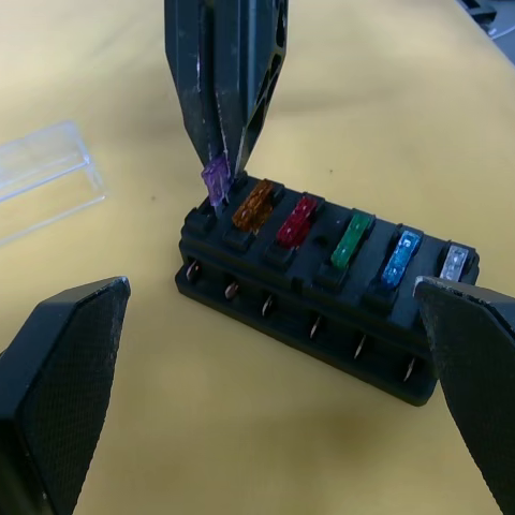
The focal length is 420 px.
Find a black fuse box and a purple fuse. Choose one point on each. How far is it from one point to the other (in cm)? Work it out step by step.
Black fuse box: pixel (332, 313), depth ≈ 13.3 cm
Purple fuse: pixel (215, 174), depth ≈ 14.0 cm
Gap across the image ≈ 5.9 cm
Depth gap = 14.0 - 13.3 = 0.7 cm
Total distance = √(gap across the image² + depth gap²) = √(5.9² + 0.7²) = 5.9 cm
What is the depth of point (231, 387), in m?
0.147
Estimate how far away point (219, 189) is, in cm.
14.6
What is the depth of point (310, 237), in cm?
14.6
